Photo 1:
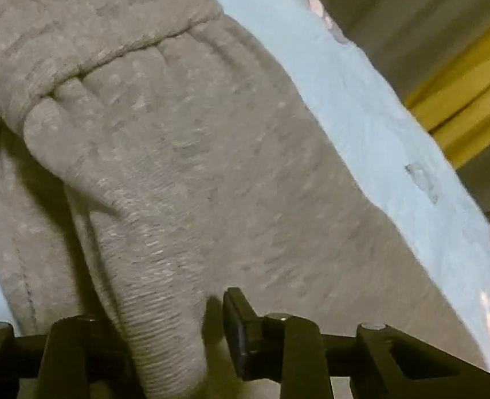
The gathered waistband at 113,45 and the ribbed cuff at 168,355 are 11 cm apart.
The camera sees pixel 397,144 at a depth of 46 cm.
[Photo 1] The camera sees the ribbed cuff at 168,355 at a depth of 12 cm.
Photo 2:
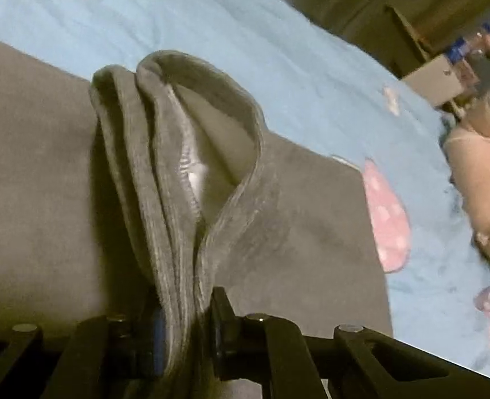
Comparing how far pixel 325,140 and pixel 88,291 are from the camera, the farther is pixel 325,140.
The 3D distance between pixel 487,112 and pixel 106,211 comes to 76 cm.
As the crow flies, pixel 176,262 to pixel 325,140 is 32 cm.
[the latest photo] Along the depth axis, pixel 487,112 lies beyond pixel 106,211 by 52 cm.
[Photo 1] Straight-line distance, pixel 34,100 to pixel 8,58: 2 cm.
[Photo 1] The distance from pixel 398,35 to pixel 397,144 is 76 cm.
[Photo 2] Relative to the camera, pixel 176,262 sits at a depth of 13 cm.
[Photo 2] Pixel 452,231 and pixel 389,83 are 29 cm apart.
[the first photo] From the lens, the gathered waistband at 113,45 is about 14 cm away.
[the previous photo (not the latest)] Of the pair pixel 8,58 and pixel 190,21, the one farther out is pixel 190,21.
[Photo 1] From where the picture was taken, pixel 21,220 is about 14 cm away.
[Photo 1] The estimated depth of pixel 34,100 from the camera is 12 cm.
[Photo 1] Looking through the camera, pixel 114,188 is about 12 cm away.
